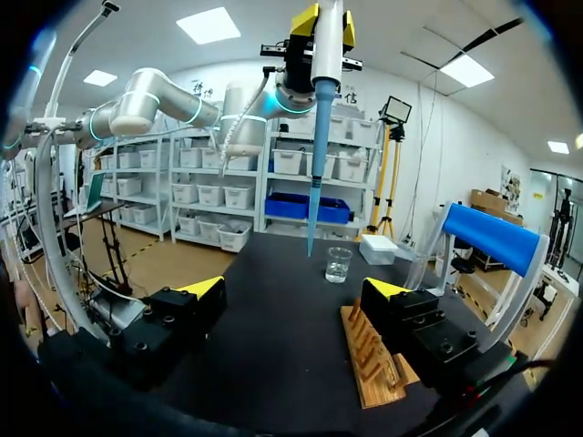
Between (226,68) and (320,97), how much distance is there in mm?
2991

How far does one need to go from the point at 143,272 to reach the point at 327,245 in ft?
6.00

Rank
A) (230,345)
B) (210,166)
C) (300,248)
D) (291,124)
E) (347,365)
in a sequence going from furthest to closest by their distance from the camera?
(210,166) > (291,124) > (300,248) > (230,345) > (347,365)

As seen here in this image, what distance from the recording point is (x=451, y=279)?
157.7 centimetres

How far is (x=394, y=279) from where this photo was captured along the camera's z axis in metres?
0.51

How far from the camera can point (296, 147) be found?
7.252ft

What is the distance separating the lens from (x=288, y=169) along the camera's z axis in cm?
183.7

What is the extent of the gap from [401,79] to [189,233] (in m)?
3.62

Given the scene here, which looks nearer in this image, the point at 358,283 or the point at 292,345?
the point at 292,345

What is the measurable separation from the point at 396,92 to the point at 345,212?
1.94 meters

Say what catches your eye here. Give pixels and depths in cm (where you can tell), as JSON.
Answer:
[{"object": "rack", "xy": [369, 365], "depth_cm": 20.7}, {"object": "clear glass beaker", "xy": [337, 264]}, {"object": "pipette", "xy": [327, 46]}]

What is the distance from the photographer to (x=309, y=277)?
1.691 feet

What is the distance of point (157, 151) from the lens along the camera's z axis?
1880 mm

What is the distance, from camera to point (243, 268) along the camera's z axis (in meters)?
0.52

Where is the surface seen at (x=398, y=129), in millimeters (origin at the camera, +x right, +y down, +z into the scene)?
(1100, -884, 1708)

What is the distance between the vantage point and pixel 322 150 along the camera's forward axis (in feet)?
0.47

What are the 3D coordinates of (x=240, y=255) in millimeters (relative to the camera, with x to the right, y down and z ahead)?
(-180, 139, 596)

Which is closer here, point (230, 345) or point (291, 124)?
point (230, 345)
